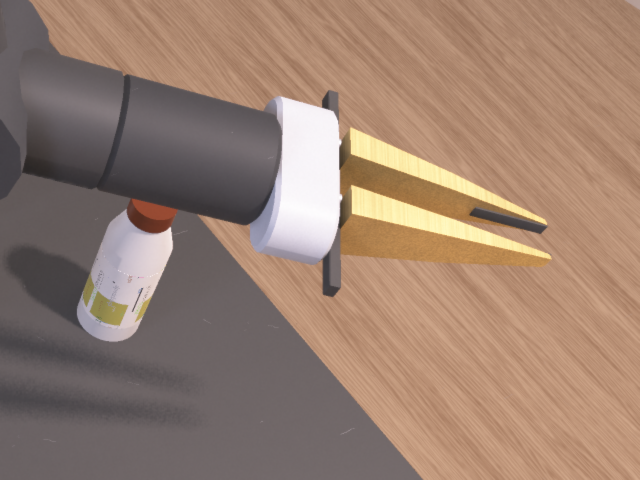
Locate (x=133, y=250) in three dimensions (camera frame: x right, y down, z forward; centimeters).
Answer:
(-11.8, 0.7, 79.4)

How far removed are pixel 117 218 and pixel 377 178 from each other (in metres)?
0.24

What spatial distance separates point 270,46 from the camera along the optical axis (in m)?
2.27

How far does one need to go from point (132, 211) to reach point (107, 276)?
0.06m

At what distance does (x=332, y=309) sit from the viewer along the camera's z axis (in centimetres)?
191.1

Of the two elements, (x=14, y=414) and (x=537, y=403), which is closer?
(x=14, y=414)

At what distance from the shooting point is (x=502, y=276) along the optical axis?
6.896 feet

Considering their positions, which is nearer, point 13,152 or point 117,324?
point 13,152

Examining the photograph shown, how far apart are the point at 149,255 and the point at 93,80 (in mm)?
250

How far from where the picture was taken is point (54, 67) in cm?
55.7

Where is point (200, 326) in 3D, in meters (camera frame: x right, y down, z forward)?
(-0.085, 0.062, 0.895)

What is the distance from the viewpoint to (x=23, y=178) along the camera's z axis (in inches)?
36.36

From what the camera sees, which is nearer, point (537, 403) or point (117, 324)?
point (117, 324)

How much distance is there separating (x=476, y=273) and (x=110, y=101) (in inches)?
61.75

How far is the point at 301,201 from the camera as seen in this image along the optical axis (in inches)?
22.97

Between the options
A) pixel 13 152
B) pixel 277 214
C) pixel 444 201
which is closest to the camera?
pixel 13 152

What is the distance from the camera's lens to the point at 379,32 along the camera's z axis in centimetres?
242.6

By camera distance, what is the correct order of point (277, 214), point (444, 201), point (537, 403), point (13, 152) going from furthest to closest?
point (537, 403) → point (444, 201) → point (277, 214) → point (13, 152)

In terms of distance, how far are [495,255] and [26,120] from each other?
0.801 ft

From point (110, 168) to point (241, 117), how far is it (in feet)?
0.22

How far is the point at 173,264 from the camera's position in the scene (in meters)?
0.92

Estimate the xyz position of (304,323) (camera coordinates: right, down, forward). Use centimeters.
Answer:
(-2.3, 12.4, 187.2)

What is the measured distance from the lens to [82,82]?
1.829 ft
